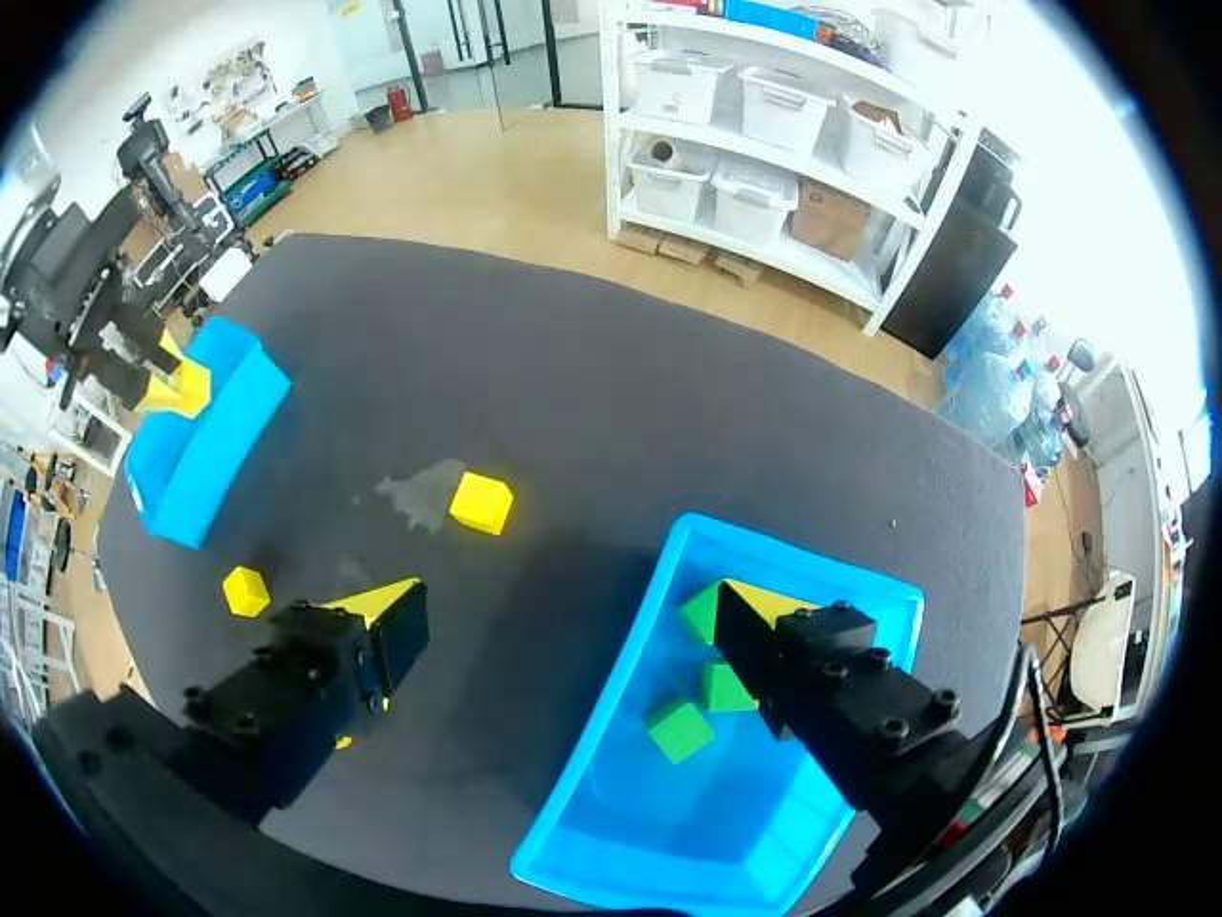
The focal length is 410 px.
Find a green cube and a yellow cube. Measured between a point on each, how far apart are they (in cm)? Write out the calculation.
Green cube: pixel (680, 730), depth ≈ 17.9 cm
Yellow cube: pixel (482, 505), depth ≈ 25.1 cm
Difference in the image plane ≈ 16.9 cm
Depth difference = 25.1 − 17.9 = 7.2 cm
Distance = √(difference in the image plane² + depth difference²) = √(16.9² + 7.2²) = 18.4 cm
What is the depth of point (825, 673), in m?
0.06
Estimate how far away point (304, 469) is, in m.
0.30
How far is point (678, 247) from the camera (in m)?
1.38
